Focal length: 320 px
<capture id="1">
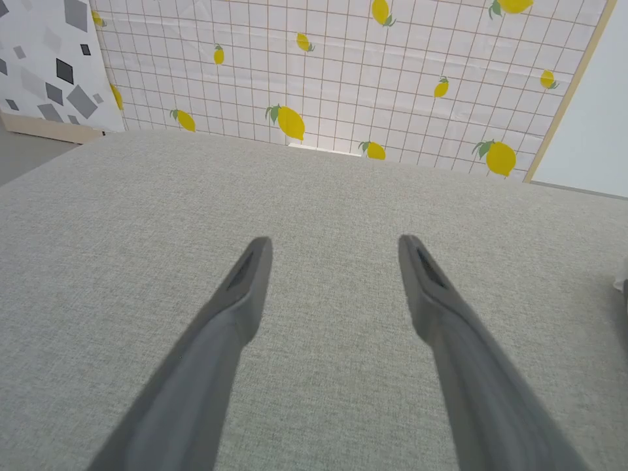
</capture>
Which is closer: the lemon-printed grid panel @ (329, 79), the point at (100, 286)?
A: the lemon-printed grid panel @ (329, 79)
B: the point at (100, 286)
B
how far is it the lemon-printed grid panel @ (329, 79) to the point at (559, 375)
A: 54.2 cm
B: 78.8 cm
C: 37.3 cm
B
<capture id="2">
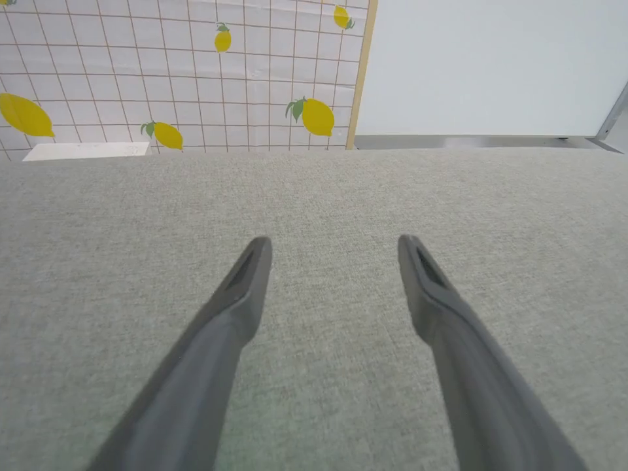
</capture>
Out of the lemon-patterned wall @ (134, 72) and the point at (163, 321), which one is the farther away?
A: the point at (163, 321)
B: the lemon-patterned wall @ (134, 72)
B
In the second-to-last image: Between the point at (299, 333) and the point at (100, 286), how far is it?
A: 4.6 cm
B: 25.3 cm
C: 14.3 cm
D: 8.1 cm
C
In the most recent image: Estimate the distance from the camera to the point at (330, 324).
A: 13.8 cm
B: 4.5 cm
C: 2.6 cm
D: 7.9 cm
A
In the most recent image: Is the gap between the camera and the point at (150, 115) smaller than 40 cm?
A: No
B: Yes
A
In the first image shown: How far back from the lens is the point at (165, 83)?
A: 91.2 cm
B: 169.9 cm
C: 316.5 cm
A
